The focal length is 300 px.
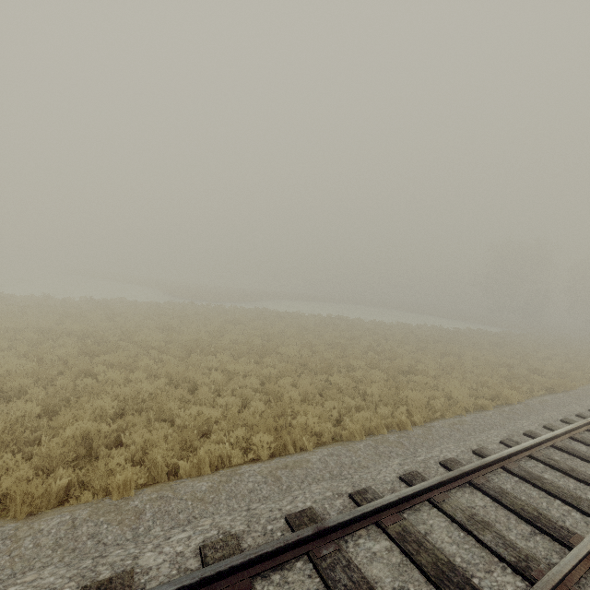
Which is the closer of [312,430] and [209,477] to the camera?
[209,477]

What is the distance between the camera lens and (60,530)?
3.51m

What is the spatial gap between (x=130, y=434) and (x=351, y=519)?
4.85 m

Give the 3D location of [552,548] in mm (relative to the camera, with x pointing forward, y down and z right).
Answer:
(3855, 3307, 3368)

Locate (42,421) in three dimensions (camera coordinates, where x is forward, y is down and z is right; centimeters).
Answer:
(580, 249, -496)

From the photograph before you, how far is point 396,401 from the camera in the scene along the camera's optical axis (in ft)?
30.4

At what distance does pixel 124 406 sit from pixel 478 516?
7446mm

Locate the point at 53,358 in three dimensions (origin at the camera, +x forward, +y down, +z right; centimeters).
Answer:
(958, 205, -783)

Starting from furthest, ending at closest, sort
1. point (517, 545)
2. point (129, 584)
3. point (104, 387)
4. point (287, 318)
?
point (287, 318) → point (104, 387) → point (517, 545) → point (129, 584)

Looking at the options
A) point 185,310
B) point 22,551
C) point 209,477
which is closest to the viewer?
point 22,551

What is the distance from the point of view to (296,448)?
6148 millimetres

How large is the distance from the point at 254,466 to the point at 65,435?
3.41m

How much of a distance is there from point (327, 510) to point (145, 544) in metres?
2.28

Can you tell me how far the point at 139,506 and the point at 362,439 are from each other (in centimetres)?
446

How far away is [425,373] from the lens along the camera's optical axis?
475 inches

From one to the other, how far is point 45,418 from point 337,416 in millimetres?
6548

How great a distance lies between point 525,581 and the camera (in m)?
3.35

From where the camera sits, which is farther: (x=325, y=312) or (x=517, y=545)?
(x=325, y=312)

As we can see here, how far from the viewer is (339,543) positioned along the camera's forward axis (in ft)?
11.5

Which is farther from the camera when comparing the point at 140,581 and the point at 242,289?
the point at 242,289

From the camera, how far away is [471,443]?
21.0ft

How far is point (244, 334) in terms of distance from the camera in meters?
17.0
